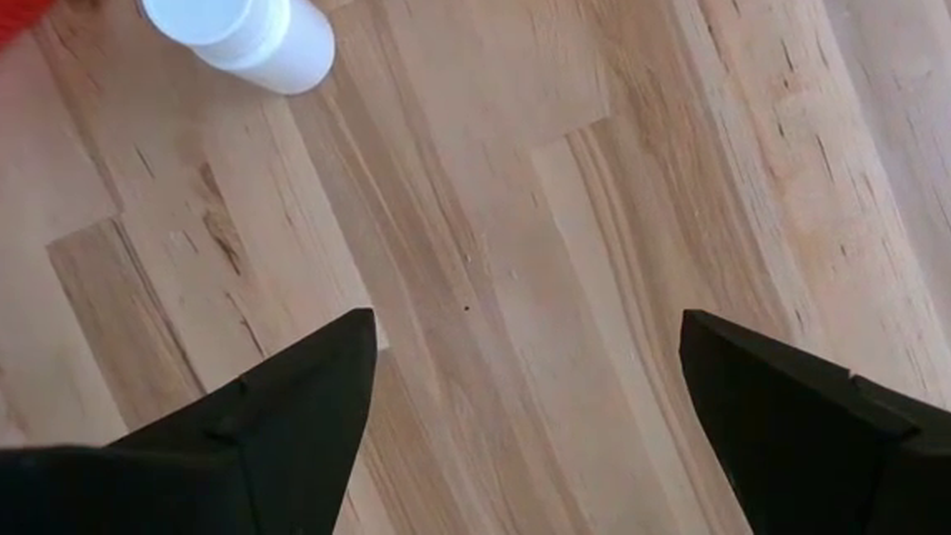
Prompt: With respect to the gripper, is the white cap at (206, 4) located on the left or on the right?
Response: Left.

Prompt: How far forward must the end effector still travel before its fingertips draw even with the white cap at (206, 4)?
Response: 80 millimeters.

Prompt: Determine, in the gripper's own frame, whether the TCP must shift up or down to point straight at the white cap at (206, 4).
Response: Up.

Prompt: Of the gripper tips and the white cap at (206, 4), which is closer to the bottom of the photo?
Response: The gripper tips.

